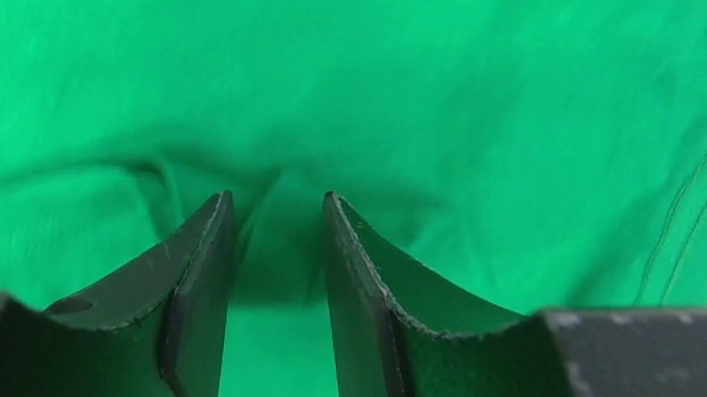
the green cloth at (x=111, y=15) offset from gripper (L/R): left: 4.8 centimeters
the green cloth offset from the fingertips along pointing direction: 4.6 centimeters
